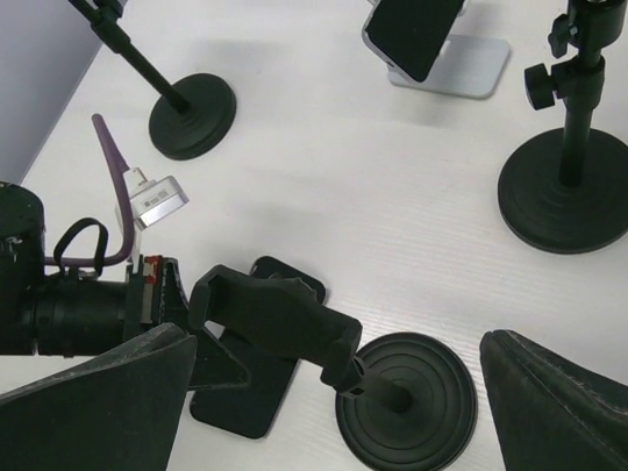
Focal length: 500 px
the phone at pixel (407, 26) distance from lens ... 42.0 cm.
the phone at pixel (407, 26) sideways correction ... Right by 5.5 cm.
